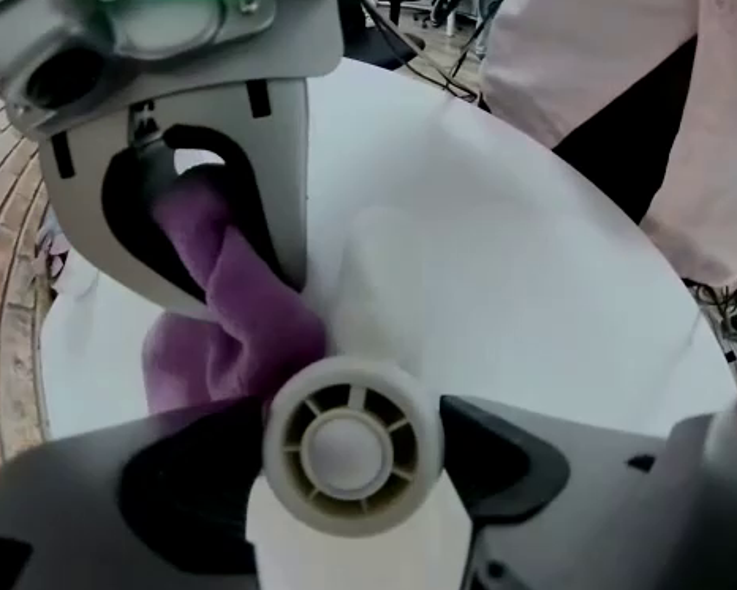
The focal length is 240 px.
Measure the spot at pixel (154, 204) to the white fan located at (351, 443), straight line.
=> 12.0cm
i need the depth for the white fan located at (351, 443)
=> 8.6cm
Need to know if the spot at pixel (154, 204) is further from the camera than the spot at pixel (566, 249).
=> no
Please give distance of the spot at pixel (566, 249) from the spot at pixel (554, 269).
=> 2.1cm
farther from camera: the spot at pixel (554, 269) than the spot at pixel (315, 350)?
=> yes
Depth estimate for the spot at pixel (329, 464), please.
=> 8.4cm
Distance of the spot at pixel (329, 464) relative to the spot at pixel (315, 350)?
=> 4.9cm
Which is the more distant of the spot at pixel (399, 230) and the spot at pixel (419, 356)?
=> the spot at pixel (399, 230)
